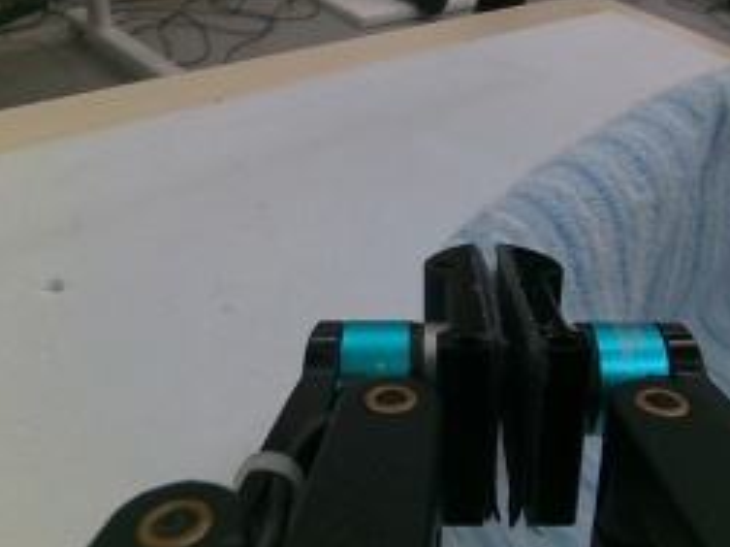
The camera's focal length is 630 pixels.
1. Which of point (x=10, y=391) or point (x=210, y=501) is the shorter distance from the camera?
In the comparison between point (x=10, y=391) and point (x=210, y=501), the closer to the camera is point (x=210, y=501).
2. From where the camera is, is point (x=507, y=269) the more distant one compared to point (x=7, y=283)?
Nope.
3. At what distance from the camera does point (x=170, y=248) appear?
Point (x=170, y=248) sits 24.9 centimeters from the camera.
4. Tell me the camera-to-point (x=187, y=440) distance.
Point (x=187, y=440) sits 18.6 centimeters from the camera.
